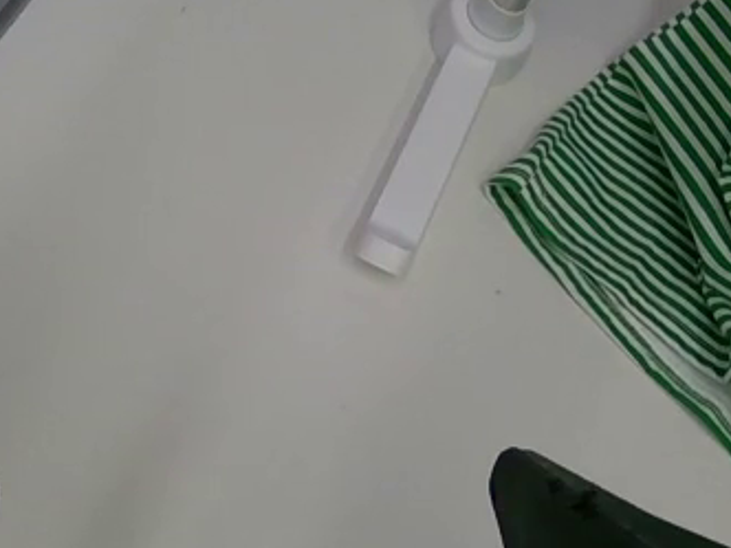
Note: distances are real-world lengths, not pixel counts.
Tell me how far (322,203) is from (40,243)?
15.3 centimetres

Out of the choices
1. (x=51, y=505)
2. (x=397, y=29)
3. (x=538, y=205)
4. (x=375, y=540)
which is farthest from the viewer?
(x=397, y=29)

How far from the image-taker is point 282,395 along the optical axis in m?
0.427

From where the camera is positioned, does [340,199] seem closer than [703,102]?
Yes

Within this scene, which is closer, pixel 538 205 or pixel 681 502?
pixel 681 502

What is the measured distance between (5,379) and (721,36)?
0.437 metres

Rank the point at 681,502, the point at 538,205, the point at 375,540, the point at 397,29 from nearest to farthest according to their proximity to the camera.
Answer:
1. the point at 375,540
2. the point at 681,502
3. the point at 538,205
4. the point at 397,29

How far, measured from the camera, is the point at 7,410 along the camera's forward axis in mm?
388

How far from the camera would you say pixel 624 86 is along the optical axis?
56.1 centimetres

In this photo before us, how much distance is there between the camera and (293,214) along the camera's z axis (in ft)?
1.559

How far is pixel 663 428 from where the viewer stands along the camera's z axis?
476 mm

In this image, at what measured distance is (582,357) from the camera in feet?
1.582

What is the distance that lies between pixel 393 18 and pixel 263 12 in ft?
0.267

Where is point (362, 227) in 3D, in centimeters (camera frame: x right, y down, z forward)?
(-0.3, -2.5, 48.2)

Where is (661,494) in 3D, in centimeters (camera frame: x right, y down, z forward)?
(15.4, 11.6, 45.8)

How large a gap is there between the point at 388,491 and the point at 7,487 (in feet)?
0.599

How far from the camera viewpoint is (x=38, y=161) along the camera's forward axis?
450 mm

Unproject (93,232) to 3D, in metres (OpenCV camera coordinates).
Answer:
(-0.142, -0.022, 0.440)

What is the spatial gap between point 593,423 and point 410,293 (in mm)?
119

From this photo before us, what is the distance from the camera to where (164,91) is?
19.27 inches

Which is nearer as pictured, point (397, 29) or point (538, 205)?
point (538, 205)

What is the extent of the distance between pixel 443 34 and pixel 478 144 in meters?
0.072

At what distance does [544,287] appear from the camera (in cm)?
49.6
